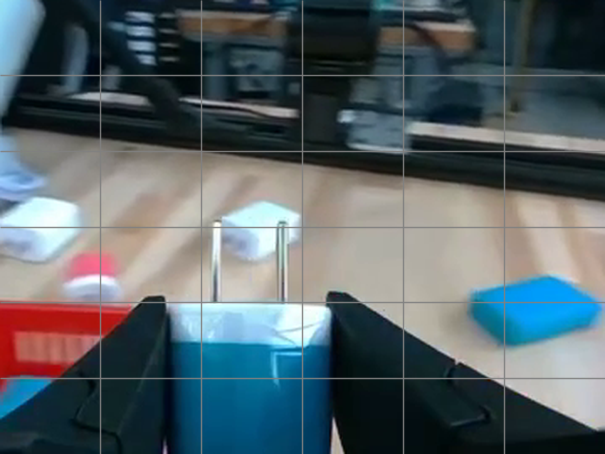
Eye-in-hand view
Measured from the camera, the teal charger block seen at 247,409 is 8.9 cm away.
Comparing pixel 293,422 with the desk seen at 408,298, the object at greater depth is the desk seen at 408,298.
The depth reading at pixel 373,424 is 8.1 cm.
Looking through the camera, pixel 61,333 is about 21.9 cm away.
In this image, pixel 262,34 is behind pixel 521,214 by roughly 96.1 cm.
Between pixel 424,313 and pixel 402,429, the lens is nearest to pixel 402,429.
